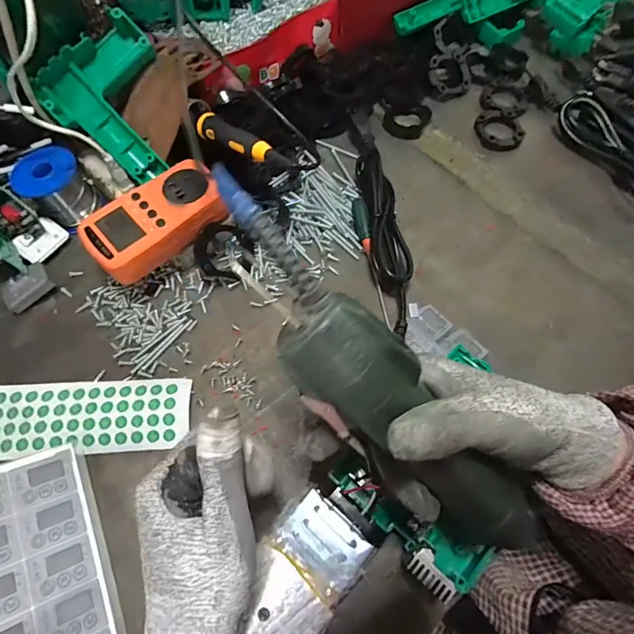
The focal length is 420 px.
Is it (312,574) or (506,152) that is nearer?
(312,574)

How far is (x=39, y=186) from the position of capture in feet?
1.322

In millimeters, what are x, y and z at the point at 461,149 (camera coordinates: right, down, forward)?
(168, -195, 485)

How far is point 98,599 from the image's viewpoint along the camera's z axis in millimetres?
298

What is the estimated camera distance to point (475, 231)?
420 mm

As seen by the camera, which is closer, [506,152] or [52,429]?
[52,429]

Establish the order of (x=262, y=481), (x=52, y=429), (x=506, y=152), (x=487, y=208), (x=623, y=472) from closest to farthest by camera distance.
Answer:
(x=262, y=481)
(x=623, y=472)
(x=52, y=429)
(x=487, y=208)
(x=506, y=152)

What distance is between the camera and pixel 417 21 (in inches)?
21.57

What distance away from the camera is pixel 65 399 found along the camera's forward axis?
1.154 ft

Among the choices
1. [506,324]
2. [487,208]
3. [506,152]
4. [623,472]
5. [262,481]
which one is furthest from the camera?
[506,152]

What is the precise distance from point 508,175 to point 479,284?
6.12 inches

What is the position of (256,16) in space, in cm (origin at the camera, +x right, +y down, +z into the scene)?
(-6.9, -34.1, 47.4)

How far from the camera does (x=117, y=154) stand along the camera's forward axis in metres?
0.410

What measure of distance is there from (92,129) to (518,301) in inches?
17.40

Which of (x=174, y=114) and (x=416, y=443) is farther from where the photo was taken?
(x=174, y=114)

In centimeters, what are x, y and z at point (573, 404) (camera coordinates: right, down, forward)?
(15.2, 5.2, 24.8)

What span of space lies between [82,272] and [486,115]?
487mm

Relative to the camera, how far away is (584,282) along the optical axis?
40.0cm

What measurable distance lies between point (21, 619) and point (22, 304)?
256mm

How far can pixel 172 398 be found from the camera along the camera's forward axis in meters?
0.352

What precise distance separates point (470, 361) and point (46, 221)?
43.2cm

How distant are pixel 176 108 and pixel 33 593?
0.425 metres

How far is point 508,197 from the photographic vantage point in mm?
448
